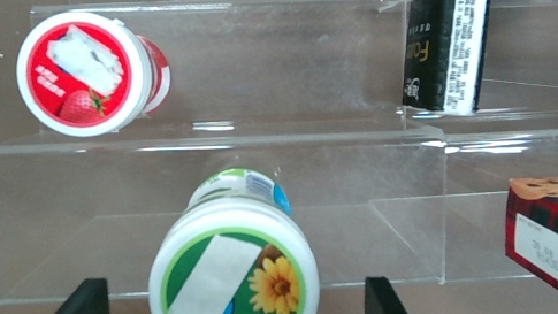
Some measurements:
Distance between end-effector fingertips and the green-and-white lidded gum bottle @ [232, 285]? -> About 1.5 cm from the green-and-white lidded gum bottle @ [232, 285].
